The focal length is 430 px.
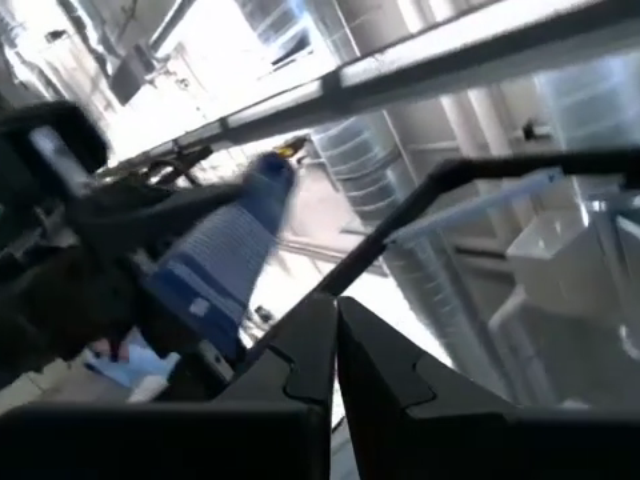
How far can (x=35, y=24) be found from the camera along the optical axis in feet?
11.952

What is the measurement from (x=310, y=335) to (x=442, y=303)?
2.394m

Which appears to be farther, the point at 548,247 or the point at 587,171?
the point at 548,247

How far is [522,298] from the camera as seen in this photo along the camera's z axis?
2.116 meters

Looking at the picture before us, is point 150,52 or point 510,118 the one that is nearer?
point 510,118

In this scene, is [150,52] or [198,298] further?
[150,52]

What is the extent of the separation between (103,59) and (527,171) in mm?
3769

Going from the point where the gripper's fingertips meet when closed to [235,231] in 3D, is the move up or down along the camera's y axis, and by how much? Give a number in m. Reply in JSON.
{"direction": "up", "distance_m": 0.024}

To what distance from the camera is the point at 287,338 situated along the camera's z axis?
7.8 centimetres

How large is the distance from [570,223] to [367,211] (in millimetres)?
1209

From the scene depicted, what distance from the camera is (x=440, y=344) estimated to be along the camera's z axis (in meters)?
2.480

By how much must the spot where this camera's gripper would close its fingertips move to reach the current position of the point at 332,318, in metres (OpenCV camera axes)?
(0.000, -0.004, -0.021)

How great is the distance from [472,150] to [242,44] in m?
1.542

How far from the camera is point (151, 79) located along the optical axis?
130.95 inches

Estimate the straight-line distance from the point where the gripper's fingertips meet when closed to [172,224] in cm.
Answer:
12.3

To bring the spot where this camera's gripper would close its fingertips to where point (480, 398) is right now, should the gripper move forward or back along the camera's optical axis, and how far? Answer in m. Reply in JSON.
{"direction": "back", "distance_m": 0.050}

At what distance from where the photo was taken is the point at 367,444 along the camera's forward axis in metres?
0.076

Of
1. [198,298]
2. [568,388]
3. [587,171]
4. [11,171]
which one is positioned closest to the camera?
[198,298]

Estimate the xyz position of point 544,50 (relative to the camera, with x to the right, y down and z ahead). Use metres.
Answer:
(0.525, -0.446, 1.045)

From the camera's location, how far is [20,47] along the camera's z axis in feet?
12.532

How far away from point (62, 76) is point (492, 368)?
4286 millimetres

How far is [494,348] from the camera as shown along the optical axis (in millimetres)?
2440

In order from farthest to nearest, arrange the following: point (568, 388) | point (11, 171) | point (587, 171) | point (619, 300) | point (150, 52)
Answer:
point (150, 52)
point (568, 388)
point (619, 300)
point (587, 171)
point (11, 171)

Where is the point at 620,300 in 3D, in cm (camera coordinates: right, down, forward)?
(117.9, 23.9, 176.1)

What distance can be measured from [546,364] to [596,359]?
0.875ft

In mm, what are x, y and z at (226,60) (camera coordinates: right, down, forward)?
(-631, -1199, 2855)

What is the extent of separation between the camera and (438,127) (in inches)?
103.43
